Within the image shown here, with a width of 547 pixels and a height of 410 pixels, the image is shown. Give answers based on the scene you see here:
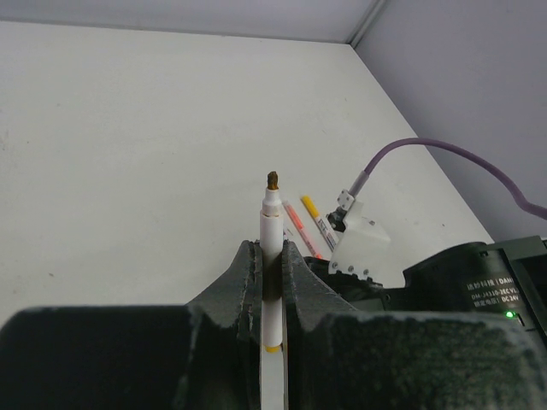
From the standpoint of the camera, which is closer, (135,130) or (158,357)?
(158,357)

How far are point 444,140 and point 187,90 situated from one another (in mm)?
624

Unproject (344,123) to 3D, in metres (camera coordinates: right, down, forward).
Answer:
(0.156, -0.187, 0.738)

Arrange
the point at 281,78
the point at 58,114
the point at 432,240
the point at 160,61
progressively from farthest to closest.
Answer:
the point at 281,78, the point at 432,240, the point at 160,61, the point at 58,114

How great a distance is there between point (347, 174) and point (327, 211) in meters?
0.111

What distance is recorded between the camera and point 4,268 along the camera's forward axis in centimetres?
35.8

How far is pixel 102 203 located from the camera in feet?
1.428

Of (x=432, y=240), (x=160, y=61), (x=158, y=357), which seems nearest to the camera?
(x=158, y=357)

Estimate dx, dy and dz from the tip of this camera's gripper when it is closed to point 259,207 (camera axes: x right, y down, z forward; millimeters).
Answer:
(-23, -20, 383)

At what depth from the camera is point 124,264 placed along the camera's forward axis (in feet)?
1.343

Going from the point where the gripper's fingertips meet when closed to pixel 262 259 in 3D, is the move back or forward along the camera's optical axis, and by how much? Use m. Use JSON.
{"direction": "back", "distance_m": 0.021}

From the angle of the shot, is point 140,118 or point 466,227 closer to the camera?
point 140,118

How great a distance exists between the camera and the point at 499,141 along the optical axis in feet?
2.402

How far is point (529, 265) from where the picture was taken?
196mm

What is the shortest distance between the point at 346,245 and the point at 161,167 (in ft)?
0.996

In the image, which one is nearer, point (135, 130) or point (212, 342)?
point (212, 342)

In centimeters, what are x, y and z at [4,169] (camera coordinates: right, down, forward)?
(-33.1, -4.8, 40.8)

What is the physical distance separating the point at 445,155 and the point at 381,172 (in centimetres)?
23.3

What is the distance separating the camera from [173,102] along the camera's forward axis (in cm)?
57.0

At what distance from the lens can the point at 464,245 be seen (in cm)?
20.8

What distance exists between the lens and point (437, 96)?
82.0 cm

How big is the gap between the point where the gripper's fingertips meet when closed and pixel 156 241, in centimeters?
33.0

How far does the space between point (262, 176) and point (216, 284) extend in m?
0.479

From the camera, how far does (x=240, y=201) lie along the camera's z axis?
0.524 metres

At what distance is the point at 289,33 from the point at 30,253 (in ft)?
2.414

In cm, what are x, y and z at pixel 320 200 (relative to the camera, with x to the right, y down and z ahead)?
(8.3, -1.4, 59.4)

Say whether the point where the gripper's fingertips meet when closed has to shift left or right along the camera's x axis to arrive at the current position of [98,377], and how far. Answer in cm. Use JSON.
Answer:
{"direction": "left", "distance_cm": 1.6}
